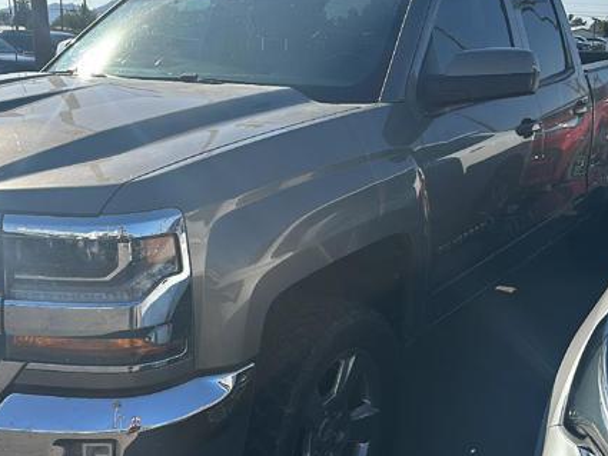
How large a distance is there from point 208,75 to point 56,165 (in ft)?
4.57

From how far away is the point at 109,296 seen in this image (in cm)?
200

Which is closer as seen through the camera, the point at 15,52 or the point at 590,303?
the point at 590,303

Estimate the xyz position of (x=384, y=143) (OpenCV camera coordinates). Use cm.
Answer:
(27, -29, 289)

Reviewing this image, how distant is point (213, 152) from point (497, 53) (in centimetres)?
131

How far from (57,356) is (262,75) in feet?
5.57

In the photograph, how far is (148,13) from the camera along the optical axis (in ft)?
13.3

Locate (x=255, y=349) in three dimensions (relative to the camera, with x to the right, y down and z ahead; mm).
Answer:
(-131, 327, 2261)

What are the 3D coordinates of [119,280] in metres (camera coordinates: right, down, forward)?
(-0.44, 0.13, 2.01)

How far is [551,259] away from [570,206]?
5.17 feet

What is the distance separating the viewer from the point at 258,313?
226 centimetres

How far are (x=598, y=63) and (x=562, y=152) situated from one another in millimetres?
1430

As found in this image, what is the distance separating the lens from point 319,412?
8.65 ft

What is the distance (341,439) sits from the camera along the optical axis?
9.20 ft

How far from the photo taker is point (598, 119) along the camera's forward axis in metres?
5.16

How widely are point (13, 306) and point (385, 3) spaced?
6.85 ft

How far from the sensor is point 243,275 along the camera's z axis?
220 cm

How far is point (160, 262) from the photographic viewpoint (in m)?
2.04

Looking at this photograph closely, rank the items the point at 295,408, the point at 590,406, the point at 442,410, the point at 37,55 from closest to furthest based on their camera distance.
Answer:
the point at 590,406 → the point at 295,408 → the point at 442,410 → the point at 37,55

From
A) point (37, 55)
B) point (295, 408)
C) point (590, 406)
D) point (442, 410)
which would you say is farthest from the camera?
point (37, 55)

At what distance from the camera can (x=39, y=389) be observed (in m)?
2.03

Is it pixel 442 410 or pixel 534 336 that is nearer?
pixel 442 410

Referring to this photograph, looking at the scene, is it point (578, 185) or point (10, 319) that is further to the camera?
point (578, 185)
